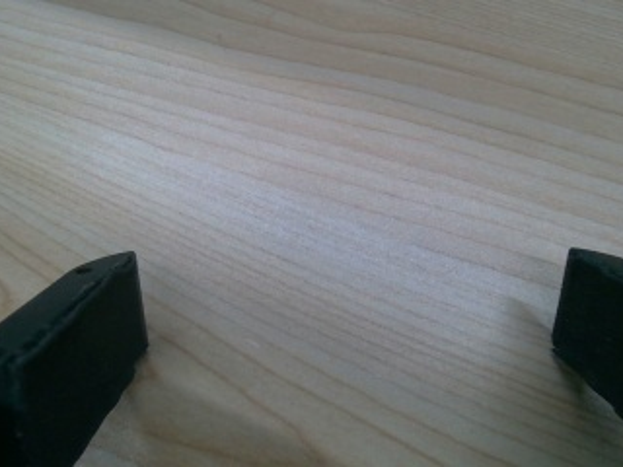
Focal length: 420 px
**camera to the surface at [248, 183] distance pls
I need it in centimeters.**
Approx. 11.6 centimetres.

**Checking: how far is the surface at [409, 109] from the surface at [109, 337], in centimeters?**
Approx. 10.2 centimetres.

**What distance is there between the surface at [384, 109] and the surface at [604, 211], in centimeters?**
Approx. 6.6 centimetres.

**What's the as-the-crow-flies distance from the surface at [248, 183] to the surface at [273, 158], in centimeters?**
Approx. 1.1 centimetres.

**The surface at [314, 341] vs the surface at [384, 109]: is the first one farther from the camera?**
No.

